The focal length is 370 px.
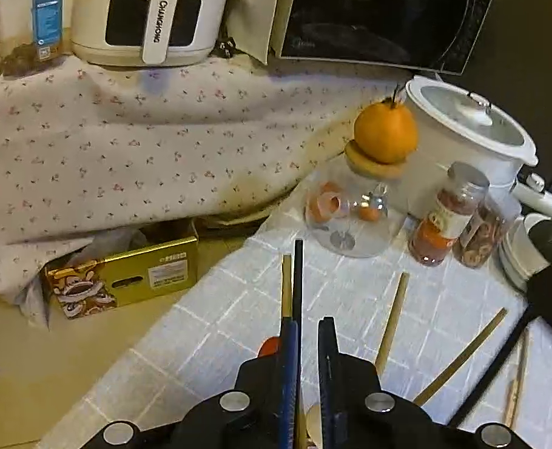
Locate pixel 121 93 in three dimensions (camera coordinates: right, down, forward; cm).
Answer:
(-21.9, -18.2, 46.8)

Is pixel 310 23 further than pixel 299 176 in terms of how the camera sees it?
No

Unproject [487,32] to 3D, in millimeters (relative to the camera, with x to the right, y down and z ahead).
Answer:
(533, -508, 762)

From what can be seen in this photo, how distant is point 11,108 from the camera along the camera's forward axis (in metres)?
0.399

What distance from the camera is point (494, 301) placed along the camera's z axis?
472mm

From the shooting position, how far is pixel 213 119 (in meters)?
0.571

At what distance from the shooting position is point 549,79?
64.8 centimetres

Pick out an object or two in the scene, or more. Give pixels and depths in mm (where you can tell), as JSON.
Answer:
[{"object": "holder among wooden chopsticks", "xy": [286, 281]}, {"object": "white tiled table", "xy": [438, 290], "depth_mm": 471}]

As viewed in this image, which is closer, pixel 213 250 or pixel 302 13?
pixel 302 13

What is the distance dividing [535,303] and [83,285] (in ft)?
2.061

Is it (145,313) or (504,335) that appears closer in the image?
(504,335)

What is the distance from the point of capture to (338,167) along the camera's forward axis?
1.543 feet

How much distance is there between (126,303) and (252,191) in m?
0.316

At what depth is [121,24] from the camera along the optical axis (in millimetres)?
420

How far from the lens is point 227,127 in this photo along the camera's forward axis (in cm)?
60.2

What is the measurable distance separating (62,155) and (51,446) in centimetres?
39.1

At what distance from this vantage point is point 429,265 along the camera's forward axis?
502 millimetres

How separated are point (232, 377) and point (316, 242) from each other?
22.5cm
